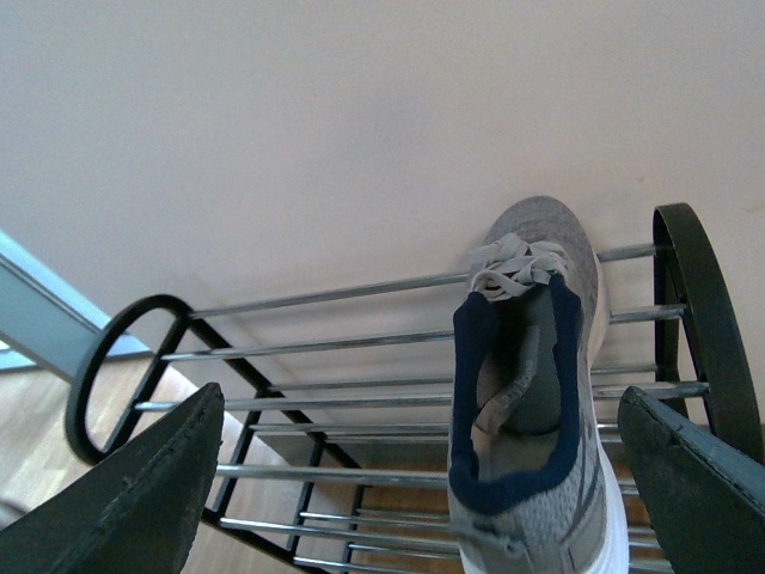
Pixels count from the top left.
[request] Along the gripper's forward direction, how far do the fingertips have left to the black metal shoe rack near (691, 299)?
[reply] 14.2cm
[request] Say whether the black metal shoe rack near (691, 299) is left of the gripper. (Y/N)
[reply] N
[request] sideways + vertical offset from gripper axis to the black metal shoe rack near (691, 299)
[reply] right: 15.7cm, down: 6.0cm
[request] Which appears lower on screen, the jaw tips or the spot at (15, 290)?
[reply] the jaw tips
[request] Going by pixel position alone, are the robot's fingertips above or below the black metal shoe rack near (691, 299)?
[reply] below
